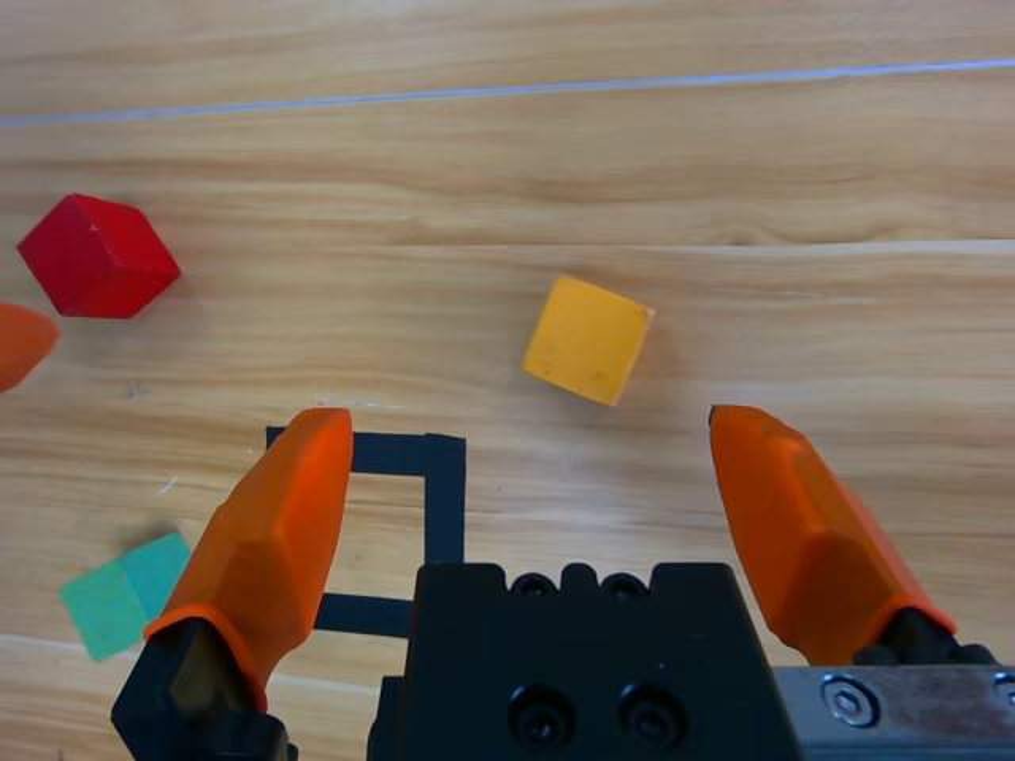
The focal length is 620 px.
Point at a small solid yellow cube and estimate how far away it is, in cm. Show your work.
Pixel: (590, 332)
Endpoints: (567, 389), (607, 291)
Apparent size = √((607 - 567)² + (389 - 291)²) = 106 px
True size ≈ 4.0 cm
Distance from the camera = focal length · true size / apparent size = 620 · 4.0 / 106 = 23.4 cm
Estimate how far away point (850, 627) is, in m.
0.099
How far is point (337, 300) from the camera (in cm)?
29.4
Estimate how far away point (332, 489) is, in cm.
12.7
